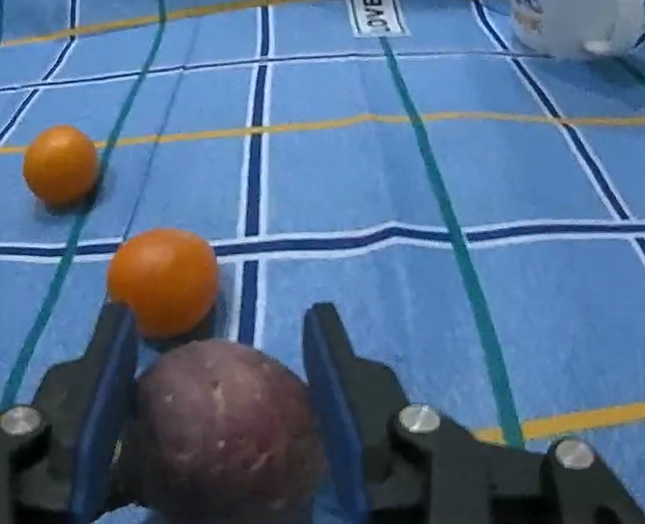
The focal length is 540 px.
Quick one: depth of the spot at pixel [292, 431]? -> 10.4 cm.
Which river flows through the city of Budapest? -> The Danube flows through Budapest.
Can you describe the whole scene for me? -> A gripper with two dark jaws is reaching over a blue checked cloth, with a purple-brown round object between or just beyond its jaws. Two round orange fruits sit further away on the left. A white mug is partly visible at the top right, and a small printed label is at the top edge.
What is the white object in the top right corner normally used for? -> It looks like a mug, which is normally used for drinking hot drinks such as tea or coffee.
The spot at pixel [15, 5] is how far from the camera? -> 36.0 cm.
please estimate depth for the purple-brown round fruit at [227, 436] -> 9.7 cm.
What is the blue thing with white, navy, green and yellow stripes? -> It is a checked cloth, probably a tablecloth, spread out under the objects.
